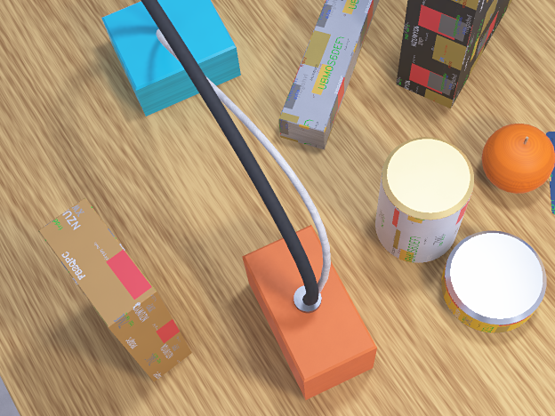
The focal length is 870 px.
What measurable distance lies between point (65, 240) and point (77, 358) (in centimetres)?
18.5

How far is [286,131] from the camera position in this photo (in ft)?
2.736

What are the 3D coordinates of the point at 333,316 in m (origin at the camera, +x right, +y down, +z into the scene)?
(0.045, 0.087, 0.701)

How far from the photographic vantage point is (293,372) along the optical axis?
74.9 centimetres

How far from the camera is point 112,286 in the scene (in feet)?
2.005

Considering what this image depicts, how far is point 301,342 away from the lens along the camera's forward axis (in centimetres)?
69.4

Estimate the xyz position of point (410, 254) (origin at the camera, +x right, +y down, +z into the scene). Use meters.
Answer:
(0.117, 0.041, 0.772)

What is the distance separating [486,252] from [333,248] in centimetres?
13.6

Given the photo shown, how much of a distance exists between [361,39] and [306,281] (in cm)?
31.7

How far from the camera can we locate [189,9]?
2.798 ft

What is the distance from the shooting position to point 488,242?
0.760 metres

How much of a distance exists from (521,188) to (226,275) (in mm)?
276

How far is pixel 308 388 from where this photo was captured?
710 mm

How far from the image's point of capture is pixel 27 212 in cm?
83.4

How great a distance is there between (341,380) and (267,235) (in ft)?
0.504

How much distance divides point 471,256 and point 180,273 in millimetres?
261

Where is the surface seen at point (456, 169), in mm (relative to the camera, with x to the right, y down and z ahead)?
(144, -31, 707)

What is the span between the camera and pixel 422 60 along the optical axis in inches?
31.80
